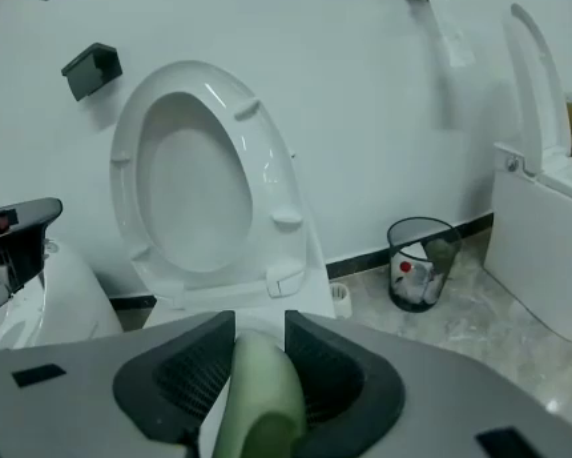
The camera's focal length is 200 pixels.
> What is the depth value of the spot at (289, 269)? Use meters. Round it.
0.34 meters
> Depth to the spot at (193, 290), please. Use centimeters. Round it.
36 centimeters
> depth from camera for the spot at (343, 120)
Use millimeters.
578 millimeters
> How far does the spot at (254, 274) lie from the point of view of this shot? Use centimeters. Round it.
36 centimeters
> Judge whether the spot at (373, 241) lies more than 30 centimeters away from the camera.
Yes
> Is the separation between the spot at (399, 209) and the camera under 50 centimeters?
No
